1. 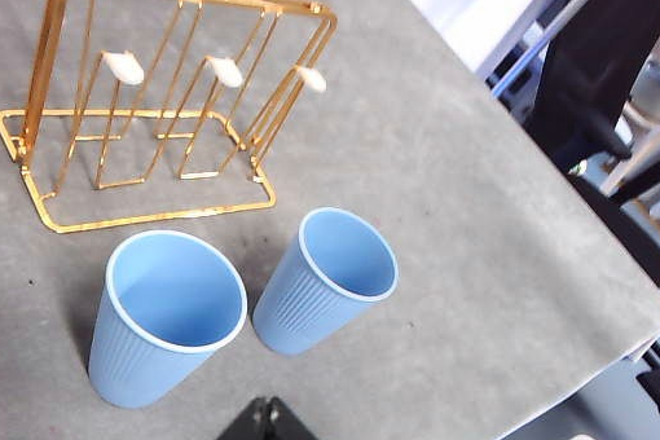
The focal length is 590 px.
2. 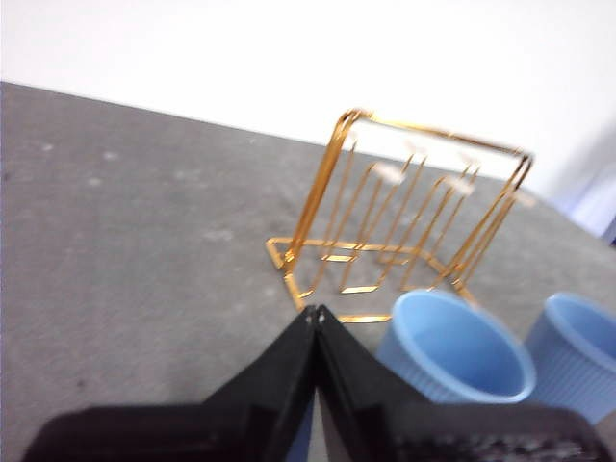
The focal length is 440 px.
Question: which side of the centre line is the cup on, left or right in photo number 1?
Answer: left

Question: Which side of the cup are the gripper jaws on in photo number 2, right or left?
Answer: left

